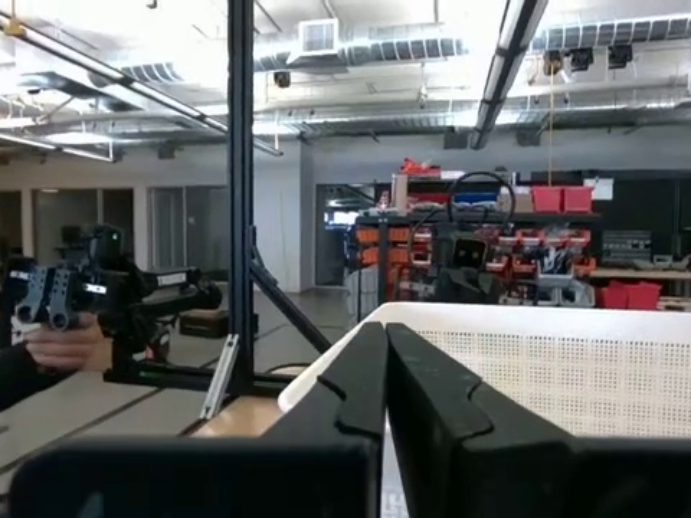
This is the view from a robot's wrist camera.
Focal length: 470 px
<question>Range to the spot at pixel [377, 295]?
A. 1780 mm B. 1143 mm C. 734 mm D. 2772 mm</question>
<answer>D</answer>
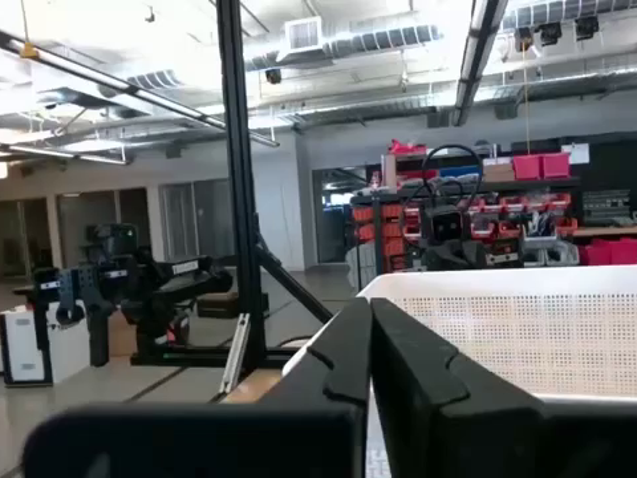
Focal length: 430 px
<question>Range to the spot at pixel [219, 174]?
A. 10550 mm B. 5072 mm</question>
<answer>B</answer>
